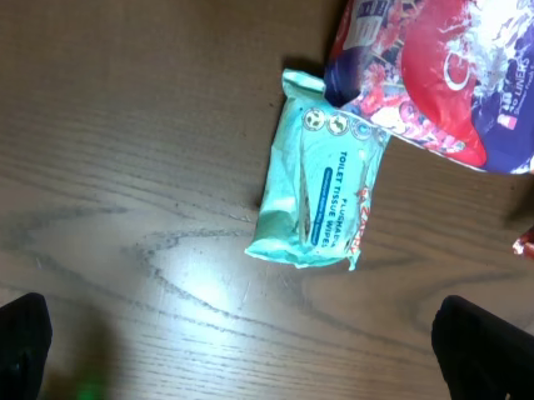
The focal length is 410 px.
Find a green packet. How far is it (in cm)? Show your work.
Pixel: (329, 148)
Edge pixels: (271, 164), (373, 185)
Size in pixels = sqrt((373 - 271)**2 + (185 - 164)**2) = 104 px
True size ~ 6.5 cm
Distance = focal length * true size / size in pixels = 410 * 6.5 / 104 = 25.6 cm
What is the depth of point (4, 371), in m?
0.082
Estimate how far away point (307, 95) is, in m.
0.248
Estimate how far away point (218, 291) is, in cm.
30.4
